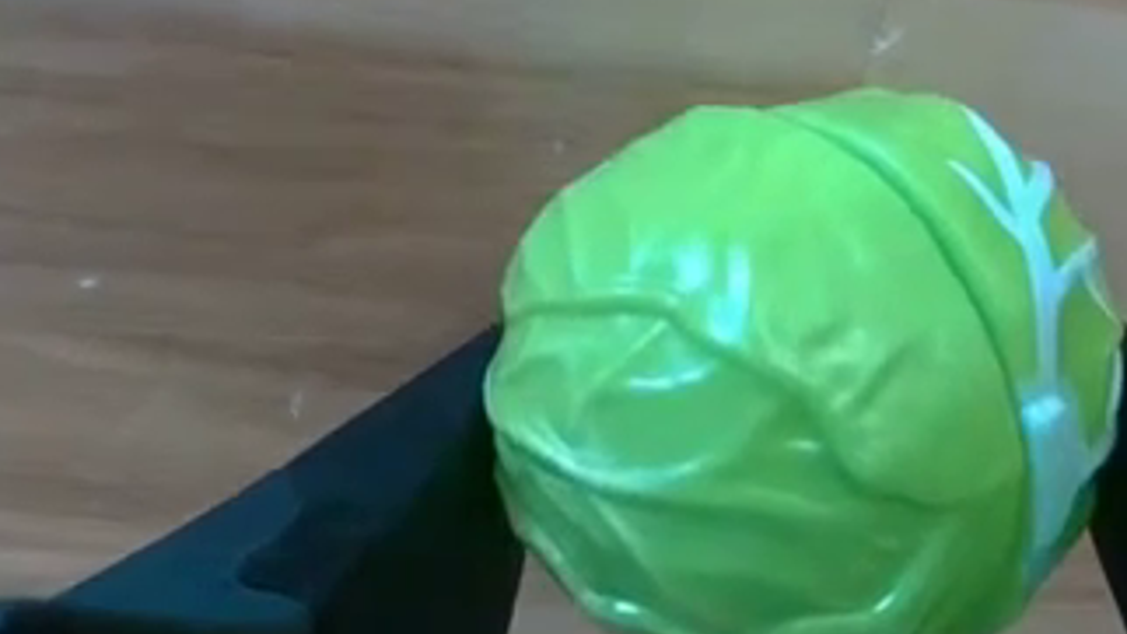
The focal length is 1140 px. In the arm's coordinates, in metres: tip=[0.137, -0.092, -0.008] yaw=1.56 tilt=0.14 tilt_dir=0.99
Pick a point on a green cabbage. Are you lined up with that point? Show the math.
Green cabbage: pixel (789, 397)
Going straight down, the gripper lands at: (811, 375)
Offset right in the picture ≈ -0.008 m
Offset up in the picture ≈ 0.018 m
Picture right, in the arm's axes = (cos(yaw), sin(yaw)) = (cos(1.56), sin(1.56)) = (0.011, 1.000)
Picture up, in the arm's axes = (-sin(yaw), cos(yaw)) = (-1.000, 0.011)
Move = offset right × picture right + offset up × picture up = -0.008 × (0.011, 1.000) + 0.018 × (-1.000, 0.011) = (-0.018, -0.008) m
New position = tip + move = (0.137, -0.092) + (-0.018, -0.008) = (0.119, -0.100) m
Distance to move = √((-0.018)² + (-0.008)²) = 0.01970 m
Lined up (within 0.02 m)? 0.01970 < 0.02, so yes
